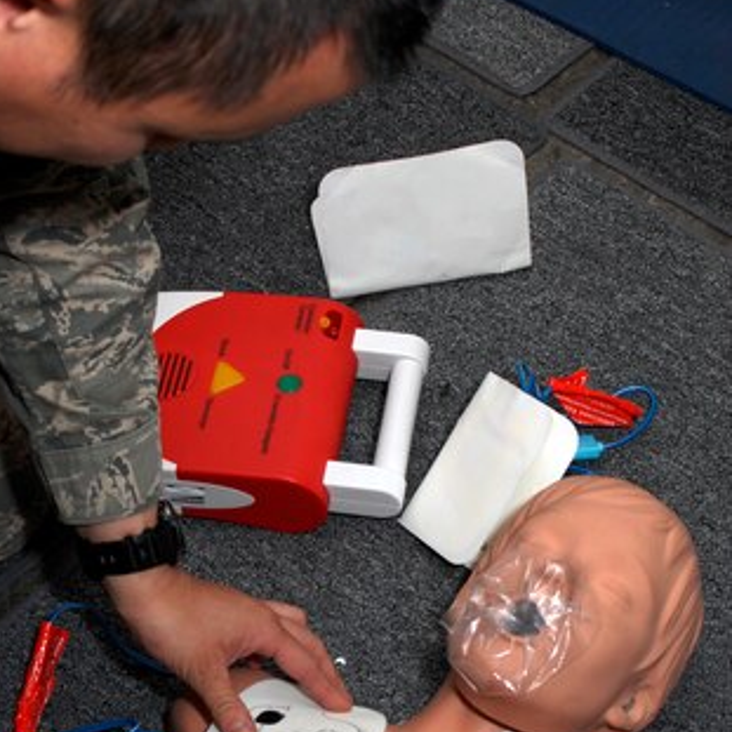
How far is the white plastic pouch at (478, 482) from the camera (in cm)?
174.6
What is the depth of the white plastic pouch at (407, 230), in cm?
197.5
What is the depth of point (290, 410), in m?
1.759
